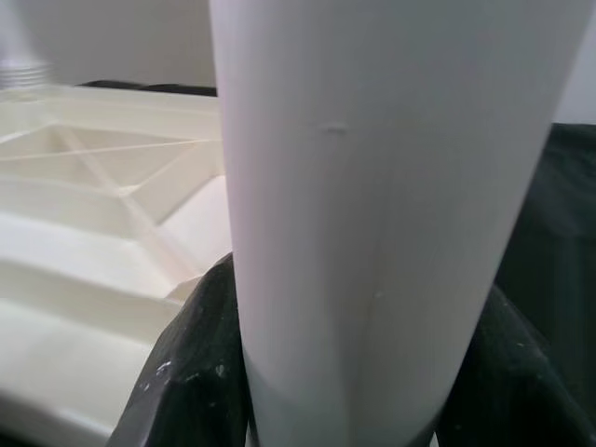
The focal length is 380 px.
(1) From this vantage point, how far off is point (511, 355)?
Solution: Depth: 5.6 cm.
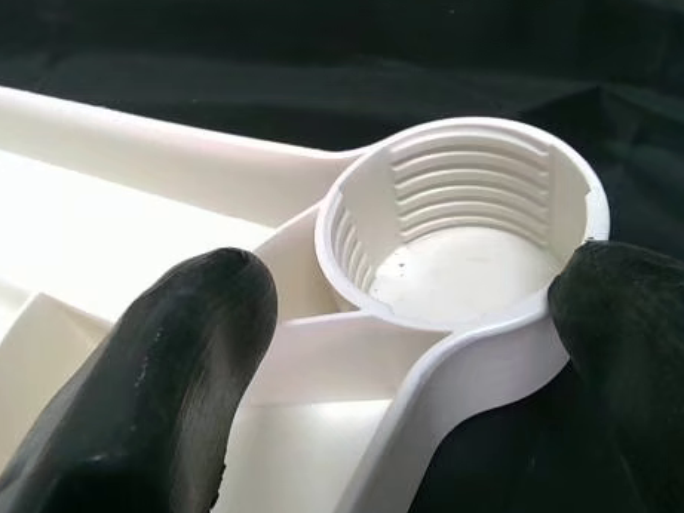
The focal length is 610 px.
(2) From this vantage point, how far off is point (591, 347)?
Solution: Depth: 8.8 cm.
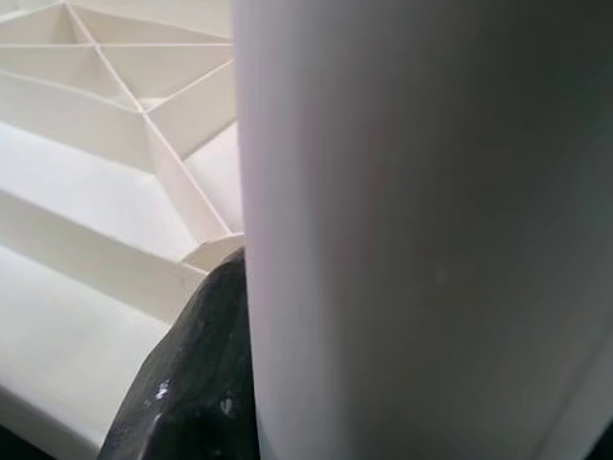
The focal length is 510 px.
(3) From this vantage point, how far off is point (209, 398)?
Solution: Depth: 5.8 cm.
